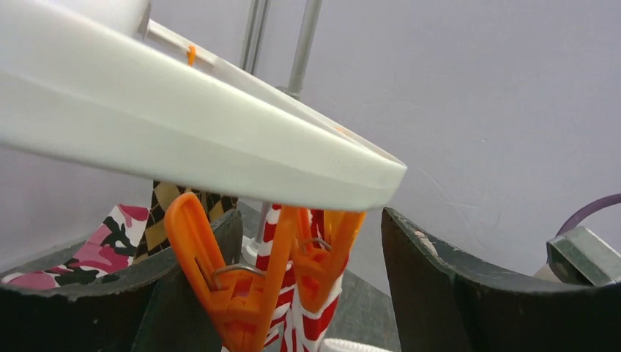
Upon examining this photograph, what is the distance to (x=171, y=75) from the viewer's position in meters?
0.055

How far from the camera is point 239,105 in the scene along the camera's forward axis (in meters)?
0.064

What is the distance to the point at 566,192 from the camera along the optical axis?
0.511 metres

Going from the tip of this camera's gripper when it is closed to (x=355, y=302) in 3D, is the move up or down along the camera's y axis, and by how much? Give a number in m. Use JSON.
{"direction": "down", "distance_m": 0.232}

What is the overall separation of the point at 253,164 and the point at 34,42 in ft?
0.133

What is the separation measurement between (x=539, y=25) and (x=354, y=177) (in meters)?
0.558

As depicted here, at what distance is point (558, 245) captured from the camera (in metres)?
0.198

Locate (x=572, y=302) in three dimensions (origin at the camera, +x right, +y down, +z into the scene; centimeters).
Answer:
(3.4, 1.7, 4.2)

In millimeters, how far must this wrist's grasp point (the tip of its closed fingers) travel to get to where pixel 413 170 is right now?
513

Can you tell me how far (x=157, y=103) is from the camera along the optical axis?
5.6 cm

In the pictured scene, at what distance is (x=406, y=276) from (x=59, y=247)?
0.652 m

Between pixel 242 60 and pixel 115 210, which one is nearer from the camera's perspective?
pixel 115 210

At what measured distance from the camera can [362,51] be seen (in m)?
0.616

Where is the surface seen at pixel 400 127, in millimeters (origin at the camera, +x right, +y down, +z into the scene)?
(166, -97, 615)

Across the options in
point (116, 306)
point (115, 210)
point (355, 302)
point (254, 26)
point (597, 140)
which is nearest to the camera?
point (116, 306)

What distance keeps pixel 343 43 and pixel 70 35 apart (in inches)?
25.18

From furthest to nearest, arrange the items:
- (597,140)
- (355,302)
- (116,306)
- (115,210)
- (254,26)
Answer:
1. (254,26)
2. (355,302)
3. (115,210)
4. (597,140)
5. (116,306)

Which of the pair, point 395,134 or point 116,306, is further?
point 395,134

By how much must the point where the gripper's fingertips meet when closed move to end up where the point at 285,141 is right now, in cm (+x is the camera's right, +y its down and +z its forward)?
(-0.5, -2.7, -7.6)

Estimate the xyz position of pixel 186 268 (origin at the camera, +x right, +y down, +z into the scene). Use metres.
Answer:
(-0.034, 0.024, 0.083)

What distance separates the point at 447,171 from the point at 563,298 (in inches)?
23.28

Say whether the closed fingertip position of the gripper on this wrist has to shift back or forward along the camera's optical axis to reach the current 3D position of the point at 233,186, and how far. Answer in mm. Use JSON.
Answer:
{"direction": "back", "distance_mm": 79}

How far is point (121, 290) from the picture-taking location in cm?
6.1

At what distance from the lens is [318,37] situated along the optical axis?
0.653 meters

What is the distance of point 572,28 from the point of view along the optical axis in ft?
1.514

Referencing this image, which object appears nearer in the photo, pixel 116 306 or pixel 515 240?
pixel 116 306

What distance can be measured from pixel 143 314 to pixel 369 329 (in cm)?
59.6
